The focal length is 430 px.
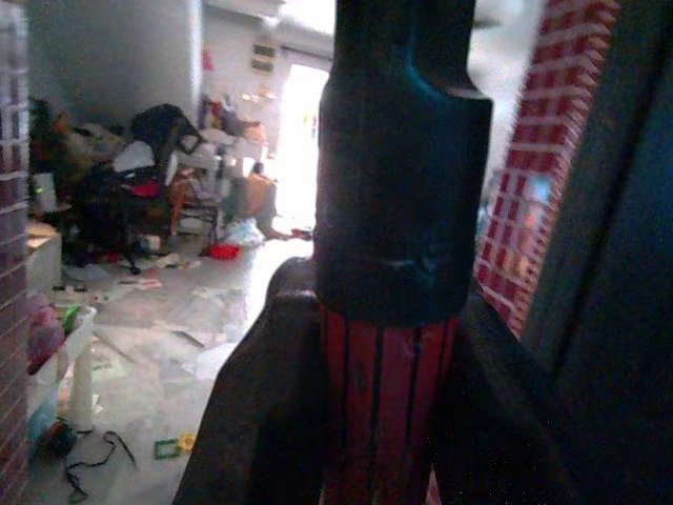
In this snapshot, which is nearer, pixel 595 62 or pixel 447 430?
pixel 447 430

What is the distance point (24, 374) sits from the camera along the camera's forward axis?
748 millimetres

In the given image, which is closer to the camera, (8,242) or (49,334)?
(8,242)

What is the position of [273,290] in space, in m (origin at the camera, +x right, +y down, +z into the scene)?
(-0.012, 0.007, 0.077)

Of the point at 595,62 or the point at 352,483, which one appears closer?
the point at 352,483

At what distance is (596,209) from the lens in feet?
2.395

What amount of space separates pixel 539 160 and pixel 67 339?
1.127 metres

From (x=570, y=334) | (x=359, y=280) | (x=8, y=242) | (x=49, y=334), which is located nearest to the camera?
(x=359, y=280)

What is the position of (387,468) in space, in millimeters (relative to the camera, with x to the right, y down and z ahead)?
(7, 35, 69)

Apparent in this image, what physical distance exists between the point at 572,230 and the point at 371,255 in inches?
31.24

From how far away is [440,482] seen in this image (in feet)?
0.212

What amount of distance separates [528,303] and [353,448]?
78.5 centimetres

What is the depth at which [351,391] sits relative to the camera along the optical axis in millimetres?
64

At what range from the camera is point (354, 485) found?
71mm

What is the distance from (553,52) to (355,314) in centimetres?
89.7

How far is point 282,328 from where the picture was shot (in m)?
0.065

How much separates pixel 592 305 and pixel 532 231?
16.4cm

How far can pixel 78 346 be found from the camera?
1.105 metres

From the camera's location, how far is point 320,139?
62mm

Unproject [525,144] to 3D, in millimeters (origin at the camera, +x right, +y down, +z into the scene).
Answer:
(356, -208, 831)

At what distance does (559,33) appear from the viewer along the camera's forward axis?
2.511ft

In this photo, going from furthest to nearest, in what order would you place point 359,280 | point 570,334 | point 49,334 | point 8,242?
point 49,334 > point 570,334 > point 8,242 > point 359,280
